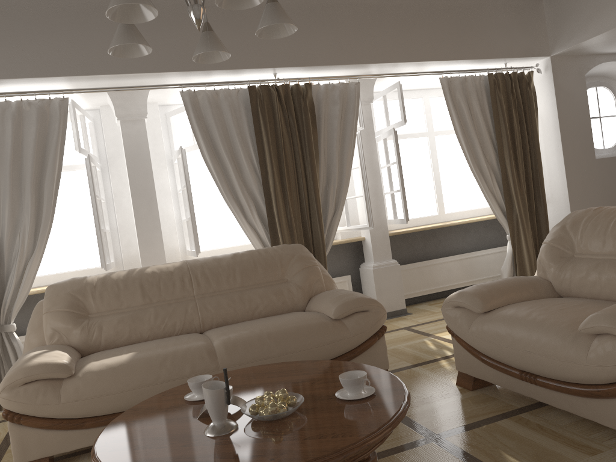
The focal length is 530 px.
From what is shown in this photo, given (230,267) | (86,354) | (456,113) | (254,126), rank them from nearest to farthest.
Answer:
1. (86,354)
2. (230,267)
3. (254,126)
4. (456,113)

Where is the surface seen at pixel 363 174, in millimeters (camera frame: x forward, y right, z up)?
(4930, 514, 520)

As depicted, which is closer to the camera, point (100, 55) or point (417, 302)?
point (100, 55)

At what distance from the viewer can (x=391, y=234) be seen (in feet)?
17.5

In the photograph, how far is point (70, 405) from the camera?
262cm

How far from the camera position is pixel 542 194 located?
207 inches

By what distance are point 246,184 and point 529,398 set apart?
8.72 feet

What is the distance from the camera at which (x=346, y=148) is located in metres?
4.67

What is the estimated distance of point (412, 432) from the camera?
2.51 m

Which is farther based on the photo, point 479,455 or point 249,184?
point 249,184

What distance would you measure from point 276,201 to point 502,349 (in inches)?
88.9

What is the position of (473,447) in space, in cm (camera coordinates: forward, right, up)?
(227, 70, -92)

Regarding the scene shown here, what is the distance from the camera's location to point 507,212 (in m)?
5.16

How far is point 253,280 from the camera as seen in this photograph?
3.59m

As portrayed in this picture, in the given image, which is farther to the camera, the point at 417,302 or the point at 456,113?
the point at 417,302

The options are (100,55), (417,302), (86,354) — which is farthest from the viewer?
(417,302)

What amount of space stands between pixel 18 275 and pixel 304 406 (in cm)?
281

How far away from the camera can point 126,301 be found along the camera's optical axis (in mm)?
3323

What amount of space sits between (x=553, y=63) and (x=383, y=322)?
3576mm

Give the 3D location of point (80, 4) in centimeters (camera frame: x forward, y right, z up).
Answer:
(382, -163, 162)

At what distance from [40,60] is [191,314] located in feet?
6.88

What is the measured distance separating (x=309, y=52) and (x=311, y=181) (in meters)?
1.06

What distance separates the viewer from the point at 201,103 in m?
4.29
